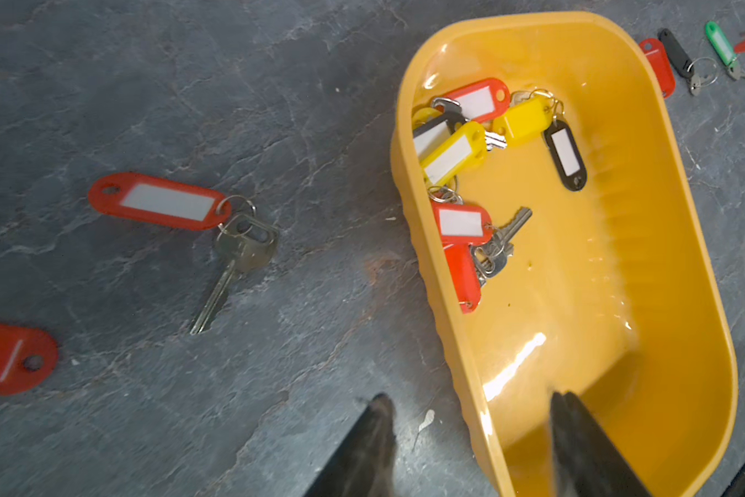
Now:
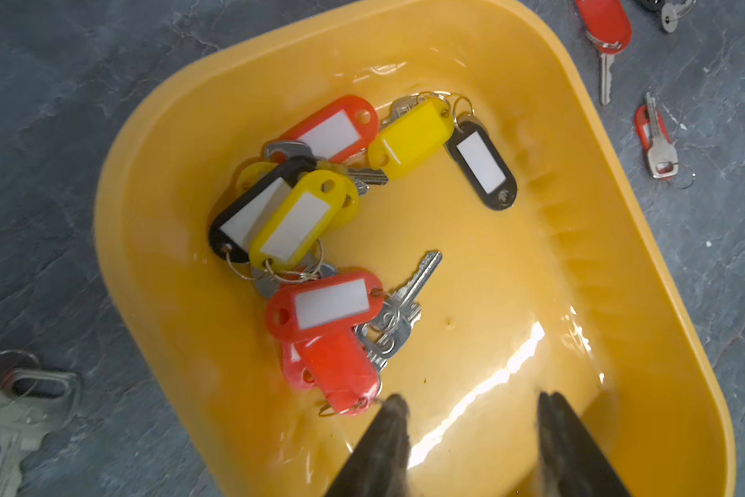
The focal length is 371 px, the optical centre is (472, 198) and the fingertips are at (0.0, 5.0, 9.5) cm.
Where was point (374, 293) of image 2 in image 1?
[486, 226]
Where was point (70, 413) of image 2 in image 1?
[268, 258]
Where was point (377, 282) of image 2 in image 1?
[488, 218]
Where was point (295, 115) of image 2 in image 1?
[455, 82]
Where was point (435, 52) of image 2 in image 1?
[557, 62]
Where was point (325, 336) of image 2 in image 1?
[454, 245]
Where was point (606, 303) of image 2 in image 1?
[645, 275]
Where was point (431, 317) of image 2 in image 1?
[519, 257]
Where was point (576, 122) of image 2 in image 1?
[654, 132]
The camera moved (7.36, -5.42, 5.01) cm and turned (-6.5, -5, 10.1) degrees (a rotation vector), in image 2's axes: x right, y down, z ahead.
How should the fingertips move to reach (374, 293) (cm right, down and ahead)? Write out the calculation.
Match in image 1: (486, 226)
Lens distortion: small
With the camera's turn undone = (486, 226) rotated by (6.5, 5, -10.1) degrees = (519, 178)
Parallax in x = 519 − 374 = 145 px
Pixels from centre = 519 − 472 = 47 px
Depth = (focal length × move right − pixels from centre × move ahead) ÷ parallax = (371 × 7.36 − 47 × 5.01) ÷ 145 = (2730.56 − 235.47) ÷ 145 = 2495.09 ÷ 145 = 17.2 cm
Right of the camera ≈ -4.5 cm
Down from the camera ≈ 4.1 cm
From the fingertips = (right, down, depth) − fingertips = (-4.5, 4.1, 17.2) − (0.0, 5.0, 9.5) = (-4.5, -0.9, 7.7) cm
Would closing now pinch that exact spot? no
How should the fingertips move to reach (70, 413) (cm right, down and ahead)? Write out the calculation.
Match in image 1: (268, 258)
Lens distortion: small
With the camera's turn undone = (268, 258) rotated by (6.5, 5, -10.1) degrees = (320, 244)
Parallax in x = 320 − 70 = 250 px
Pixels from centre = 320 − 472 = -152 px
Depth = (focal length × move right − pixels from centre × move ahead) ÷ parallax = (371 × 7.36 − (-152) × 5.01) ÷ 250 = (2730.56 − (-761.52)) ÷ 250 = 3492.08 ÷ 250 = 14.0 cm
Right of the camera ≈ -15.3 cm
Down from the camera ≈ 7.6 cm
From the fingertips = (right, down, depth) − fingertips = (-15.3, 7.6, 14.0) − (0.0, 5.0, 9.5) = (-15.3, 2.6, 4.5) cm
Would closing now pinch that exact spot? no
